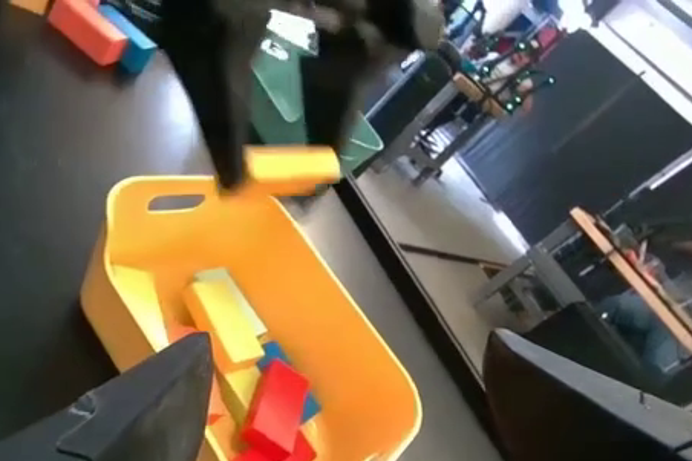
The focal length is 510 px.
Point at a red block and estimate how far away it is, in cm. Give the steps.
Position in the image: (273, 423)
Edges: (251, 403), (301, 418)
Size in the image = √((301 - 251)² + (418 - 403)²) = 52 px
True size ≈ 3.3 cm
Depth = focal length × true size / size in the image = 510 × 3.3 / 52 = 32.4 cm
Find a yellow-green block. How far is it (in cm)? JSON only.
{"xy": [239, 382], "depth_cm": 31.8}
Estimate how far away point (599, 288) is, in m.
2.808
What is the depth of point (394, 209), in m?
3.190
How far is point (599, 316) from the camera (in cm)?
255.4
